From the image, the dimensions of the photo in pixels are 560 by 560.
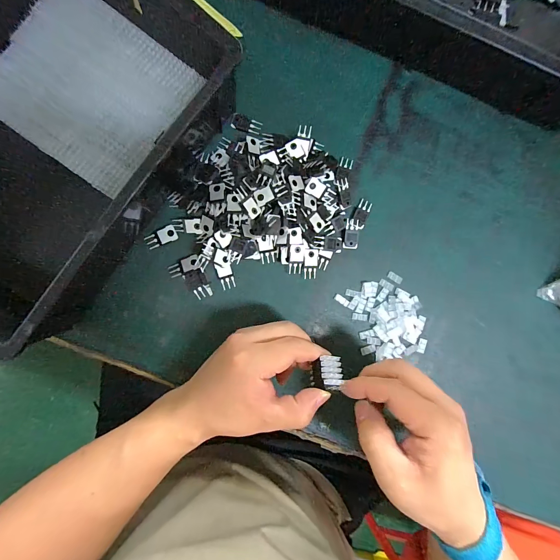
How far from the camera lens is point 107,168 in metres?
0.254

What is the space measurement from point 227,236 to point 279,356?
0.126 meters

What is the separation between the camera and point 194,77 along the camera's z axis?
0.267m

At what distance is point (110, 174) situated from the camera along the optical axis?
254mm

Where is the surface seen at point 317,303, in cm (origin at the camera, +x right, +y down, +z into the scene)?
(3.9, 2.4, 31.0)

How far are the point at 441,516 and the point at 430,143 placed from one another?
34.0 centimetres

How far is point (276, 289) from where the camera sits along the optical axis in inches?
11.98

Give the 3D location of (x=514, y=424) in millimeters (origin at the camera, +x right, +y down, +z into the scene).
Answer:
(692, 421, 884)

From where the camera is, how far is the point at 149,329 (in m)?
0.293

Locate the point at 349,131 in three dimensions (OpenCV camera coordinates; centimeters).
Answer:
(7.5, -16.3, 31.5)

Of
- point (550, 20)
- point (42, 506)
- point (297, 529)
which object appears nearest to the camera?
point (42, 506)

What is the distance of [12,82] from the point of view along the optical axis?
0.246 m

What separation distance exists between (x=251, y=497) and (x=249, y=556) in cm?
6.6

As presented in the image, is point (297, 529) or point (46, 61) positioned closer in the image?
point (46, 61)

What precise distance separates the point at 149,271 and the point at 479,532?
338mm

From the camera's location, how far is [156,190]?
0.921 ft

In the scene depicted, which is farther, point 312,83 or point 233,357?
point 312,83

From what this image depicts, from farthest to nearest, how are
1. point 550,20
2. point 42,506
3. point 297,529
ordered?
point 550,20, point 297,529, point 42,506

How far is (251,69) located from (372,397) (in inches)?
13.24

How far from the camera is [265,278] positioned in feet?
0.990

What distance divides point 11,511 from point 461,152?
0.534 meters

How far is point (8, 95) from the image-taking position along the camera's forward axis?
0.804 ft

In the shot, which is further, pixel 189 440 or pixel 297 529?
pixel 297 529
